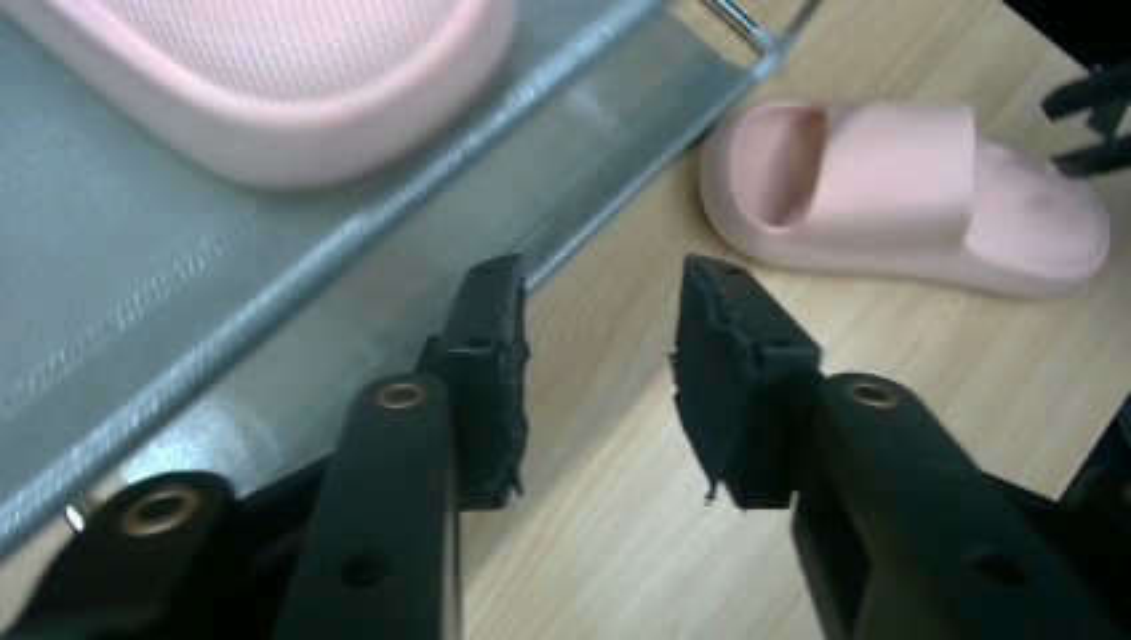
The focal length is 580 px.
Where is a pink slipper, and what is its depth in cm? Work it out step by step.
Location: (849, 188)
Endpoints: (896, 274), (917, 105)
Size in pixels = sqrt((917 - 896)**2 + (274 - 105)**2) = 170 px
Actual size ~ 9.5 cm
Distance = focal length * actual size / size in pixels = 580 * 9.5 / 170 = 32.4 cm
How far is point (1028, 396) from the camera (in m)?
0.353
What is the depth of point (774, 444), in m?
0.084
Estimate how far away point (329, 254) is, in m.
0.132
